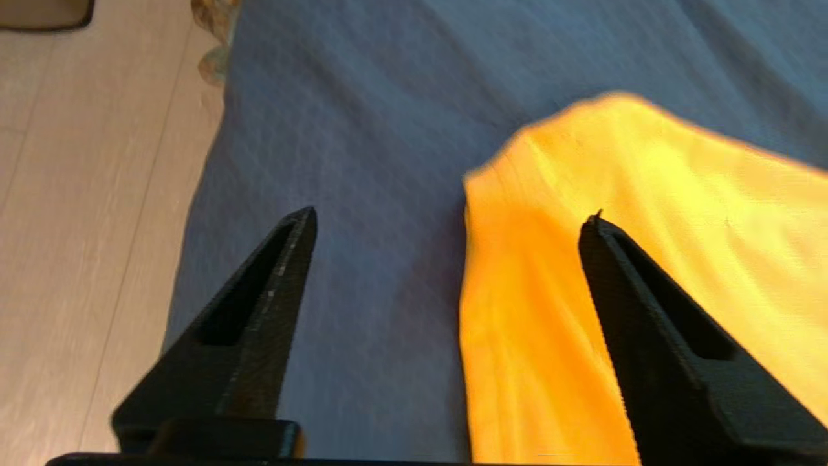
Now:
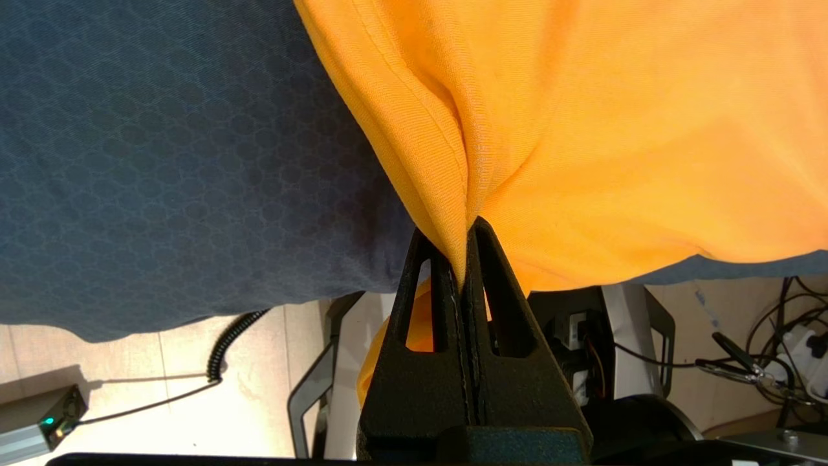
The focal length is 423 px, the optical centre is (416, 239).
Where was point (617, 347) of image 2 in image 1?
out of view
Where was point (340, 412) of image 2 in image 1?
out of view
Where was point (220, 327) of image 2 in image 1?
out of view
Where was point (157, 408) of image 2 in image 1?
out of view
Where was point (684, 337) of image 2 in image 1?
out of view
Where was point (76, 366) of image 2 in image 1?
out of view
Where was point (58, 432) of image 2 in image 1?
out of view
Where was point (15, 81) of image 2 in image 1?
out of view
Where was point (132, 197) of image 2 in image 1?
out of view
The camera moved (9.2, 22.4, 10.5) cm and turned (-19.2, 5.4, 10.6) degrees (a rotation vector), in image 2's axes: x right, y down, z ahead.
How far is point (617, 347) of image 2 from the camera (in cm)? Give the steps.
Same point in image 1: out of view, so can't triangulate
Estimated depth ≈ 62.3 cm
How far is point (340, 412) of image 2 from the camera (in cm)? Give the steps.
Same point in image 1: out of view, so can't triangulate
Estimated depth ≈ 54.6 cm
